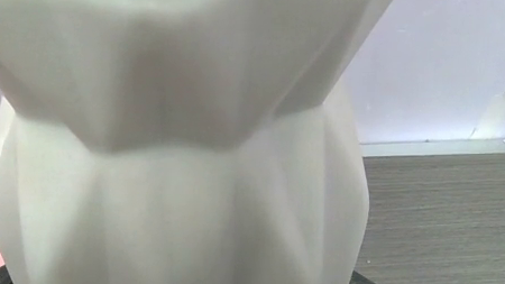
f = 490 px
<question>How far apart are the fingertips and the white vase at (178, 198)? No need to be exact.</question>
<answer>about 0.08 m</answer>
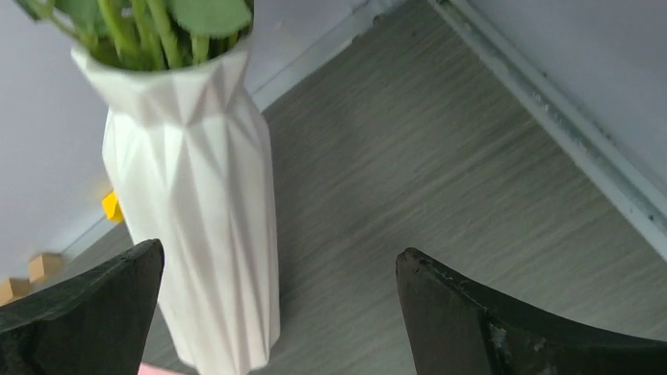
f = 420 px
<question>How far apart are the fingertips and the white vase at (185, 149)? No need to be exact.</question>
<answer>about 0.06 m</answer>
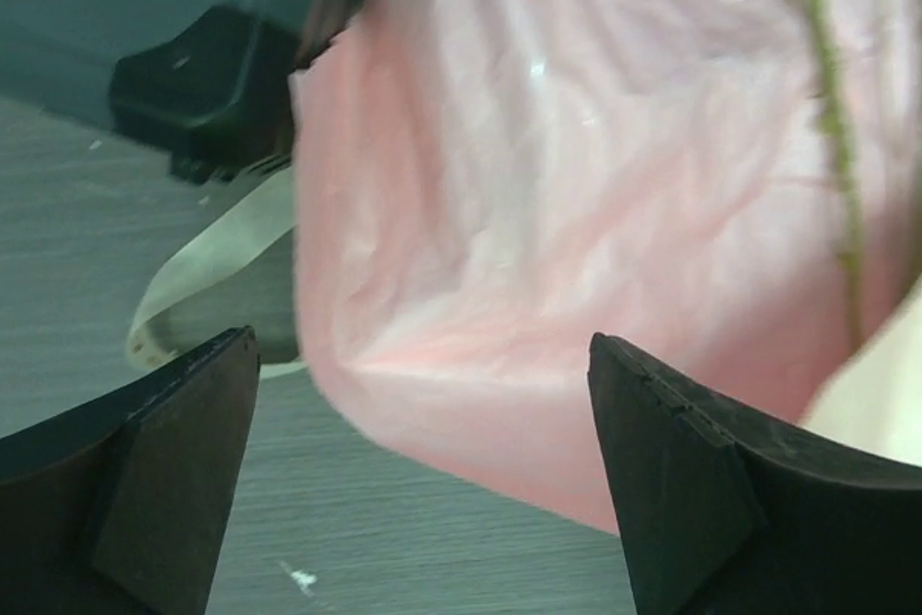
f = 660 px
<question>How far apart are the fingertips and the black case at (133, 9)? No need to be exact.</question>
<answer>about 0.14 m</answer>
